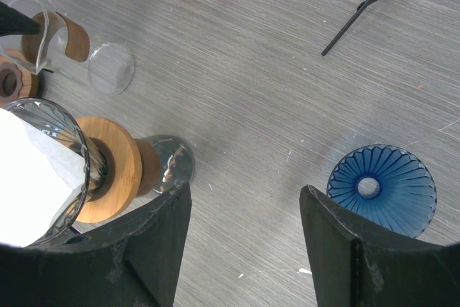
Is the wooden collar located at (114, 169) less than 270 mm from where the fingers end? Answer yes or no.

Yes.

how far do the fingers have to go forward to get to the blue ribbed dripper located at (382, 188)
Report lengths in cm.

9 cm.

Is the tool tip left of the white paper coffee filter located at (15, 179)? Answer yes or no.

No.

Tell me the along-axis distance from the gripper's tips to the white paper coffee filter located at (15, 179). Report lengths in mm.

14 mm.

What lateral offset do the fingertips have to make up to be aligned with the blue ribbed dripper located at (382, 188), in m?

Right 0.16 m.

